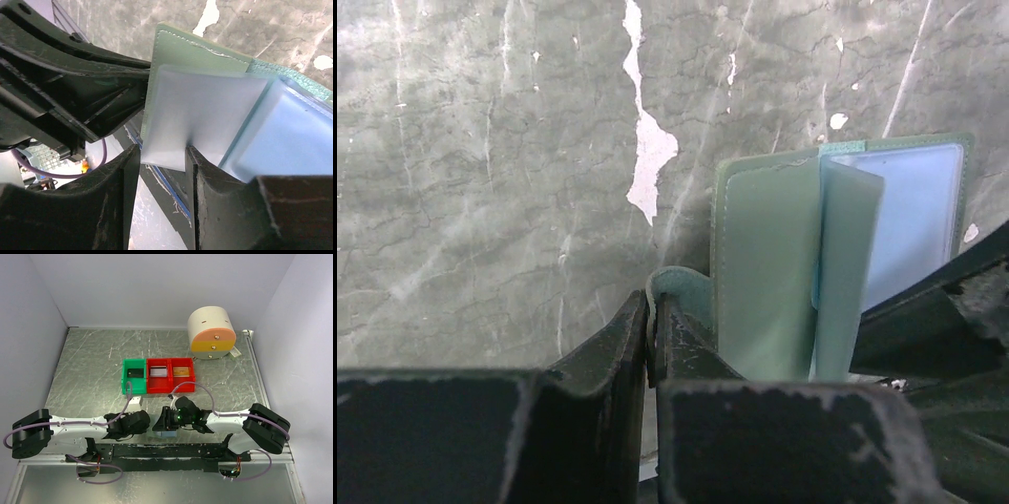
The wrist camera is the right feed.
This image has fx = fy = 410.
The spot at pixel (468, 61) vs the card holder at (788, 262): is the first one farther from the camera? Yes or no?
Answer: no
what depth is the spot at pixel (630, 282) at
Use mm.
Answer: 157 mm
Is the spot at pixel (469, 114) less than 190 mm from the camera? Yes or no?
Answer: yes
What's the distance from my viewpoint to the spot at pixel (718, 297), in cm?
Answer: 15.5 cm
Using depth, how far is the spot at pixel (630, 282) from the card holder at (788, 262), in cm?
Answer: 6.3 cm
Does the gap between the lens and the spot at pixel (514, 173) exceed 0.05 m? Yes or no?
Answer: yes
